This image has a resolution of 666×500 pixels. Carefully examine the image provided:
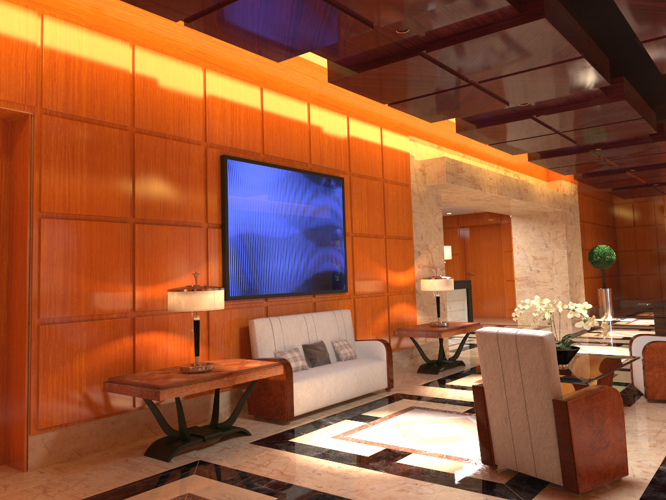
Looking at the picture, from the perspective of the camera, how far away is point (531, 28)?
4.67 metres

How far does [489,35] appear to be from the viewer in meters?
4.79

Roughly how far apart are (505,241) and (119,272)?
1304 cm

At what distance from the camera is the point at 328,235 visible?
7.00 metres

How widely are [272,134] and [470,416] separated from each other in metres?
3.57

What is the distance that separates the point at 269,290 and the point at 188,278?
1.03m

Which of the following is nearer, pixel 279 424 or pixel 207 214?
pixel 279 424

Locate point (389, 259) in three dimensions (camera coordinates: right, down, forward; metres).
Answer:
(0.80, 0.46, 8.14)

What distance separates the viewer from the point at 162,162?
17.2ft

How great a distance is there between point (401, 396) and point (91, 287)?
137 inches

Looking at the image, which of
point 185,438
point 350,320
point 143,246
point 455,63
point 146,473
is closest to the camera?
point 146,473

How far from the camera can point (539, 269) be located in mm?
14160

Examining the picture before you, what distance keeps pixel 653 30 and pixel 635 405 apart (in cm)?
345

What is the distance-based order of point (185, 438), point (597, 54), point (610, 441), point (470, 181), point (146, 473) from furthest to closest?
point (470, 181)
point (597, 54)
point (185, 438)
point (146, 473)
point (610, 441)

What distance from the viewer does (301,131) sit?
683cm

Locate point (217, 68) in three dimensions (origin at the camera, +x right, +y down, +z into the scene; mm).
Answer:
(-1181, -1624, 5897)

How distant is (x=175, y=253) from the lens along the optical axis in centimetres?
528

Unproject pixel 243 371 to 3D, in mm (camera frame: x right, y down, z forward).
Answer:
(-727, 1174, 4688)

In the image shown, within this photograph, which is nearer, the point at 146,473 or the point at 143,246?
the point at 146,473

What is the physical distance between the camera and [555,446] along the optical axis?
3.41 m

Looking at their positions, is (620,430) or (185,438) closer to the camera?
(620,430)

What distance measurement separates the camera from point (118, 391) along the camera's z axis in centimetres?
434

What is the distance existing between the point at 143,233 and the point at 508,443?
3.35 metres
